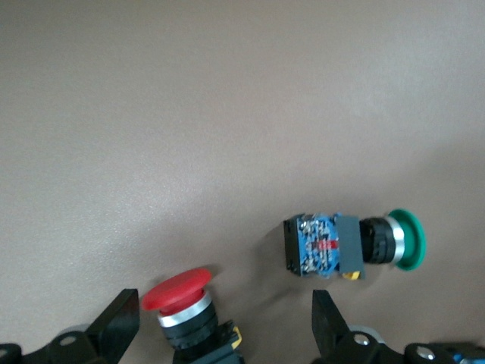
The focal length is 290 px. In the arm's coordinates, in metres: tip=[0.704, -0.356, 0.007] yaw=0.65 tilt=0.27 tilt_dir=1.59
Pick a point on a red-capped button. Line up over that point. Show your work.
Red-capped button: pixel (181, 291)
Going straight down, the gripper lands at: (223, 289)
Gap right in the image: about -0.024 m
Gap up in the image: about 0.006 m
Image right, in the arm's axes = (cos(yaw), sin(yaw)) = (cos(0.65), sin(0.65)) = (0.796, 0.605)
Image up, in the arm's axes = (-sin(yaw), cos(yaw)) = (-0.605, 0.796)
Move = gap right * image right + gap up * image up = -0.024 * (0.796, 0.605) + 0.006 * (-0.605, 0.796) = (-0.023, -0.010) m
New position = tip + move = (0.704, -0.356) + (-0.023, -0.010) = (0.681, -0.366) m
Length of the move = sqrt((-0.023)^2 + (-0.010)^2) = 0.025 m
Lined up to begin with (within 0.02 m)? 0.025 >= 0.02, so no
